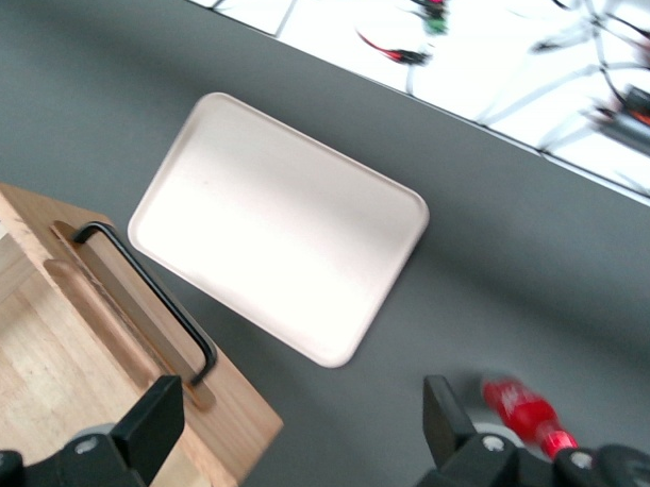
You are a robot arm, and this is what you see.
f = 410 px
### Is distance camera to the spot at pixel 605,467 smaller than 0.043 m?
no

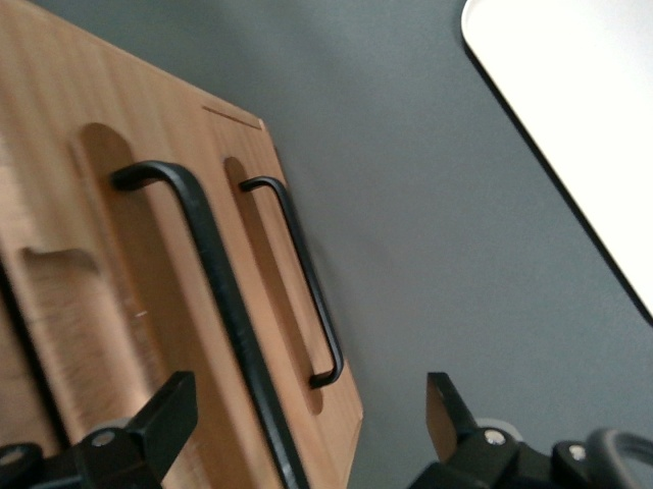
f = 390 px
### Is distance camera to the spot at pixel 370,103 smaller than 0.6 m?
yes

